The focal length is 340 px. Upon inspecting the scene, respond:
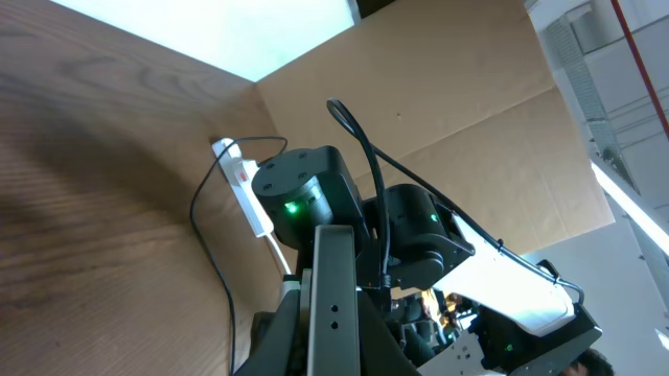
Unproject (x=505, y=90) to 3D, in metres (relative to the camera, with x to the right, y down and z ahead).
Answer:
(0.463, -0.270, 0.930)

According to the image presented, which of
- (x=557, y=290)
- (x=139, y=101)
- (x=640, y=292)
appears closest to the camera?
(x=557, y=290)

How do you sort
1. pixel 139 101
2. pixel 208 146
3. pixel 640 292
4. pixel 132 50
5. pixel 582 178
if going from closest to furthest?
pixel 139 101 → pixel 132 50 → pixel 208 146 → pixel 582 178 → pixel 640 292

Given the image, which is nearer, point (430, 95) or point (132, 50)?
point (132, 50)

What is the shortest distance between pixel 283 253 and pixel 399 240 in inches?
21.23

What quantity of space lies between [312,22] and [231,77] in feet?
0.870

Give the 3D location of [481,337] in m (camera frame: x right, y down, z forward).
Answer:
(0.181, 0.188, 0.424)

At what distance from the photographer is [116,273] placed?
36.7cm

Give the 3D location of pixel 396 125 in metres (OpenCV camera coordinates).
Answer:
(0.175, -0.185, 1.002)

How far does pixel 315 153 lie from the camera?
266 mm

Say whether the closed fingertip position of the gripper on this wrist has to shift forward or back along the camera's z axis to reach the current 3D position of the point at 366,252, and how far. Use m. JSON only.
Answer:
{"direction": "forward", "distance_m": 0.175}

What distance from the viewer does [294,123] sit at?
42.27 inches

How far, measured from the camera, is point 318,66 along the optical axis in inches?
40.78

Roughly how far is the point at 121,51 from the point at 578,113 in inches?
140.46

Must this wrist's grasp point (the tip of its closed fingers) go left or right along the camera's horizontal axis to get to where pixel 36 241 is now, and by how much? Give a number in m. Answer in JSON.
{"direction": "left", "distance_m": 0.273}

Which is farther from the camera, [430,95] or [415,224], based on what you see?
[430,95]

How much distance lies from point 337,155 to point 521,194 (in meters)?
0.869

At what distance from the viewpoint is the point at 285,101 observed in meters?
1.073

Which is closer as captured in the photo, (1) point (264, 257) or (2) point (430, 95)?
(1) point (264, 257)

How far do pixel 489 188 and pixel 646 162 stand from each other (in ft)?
8.849

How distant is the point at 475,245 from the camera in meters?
0.309

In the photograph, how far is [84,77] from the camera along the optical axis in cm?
44.4

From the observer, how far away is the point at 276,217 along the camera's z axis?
0.246m

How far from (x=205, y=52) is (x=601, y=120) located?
3277 millimetres

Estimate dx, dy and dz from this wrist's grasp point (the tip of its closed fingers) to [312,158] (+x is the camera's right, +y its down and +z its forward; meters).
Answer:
(-0.018, -0.057, 0.164)

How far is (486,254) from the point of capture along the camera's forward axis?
12.35 inches

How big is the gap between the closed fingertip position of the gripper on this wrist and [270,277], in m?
0.607
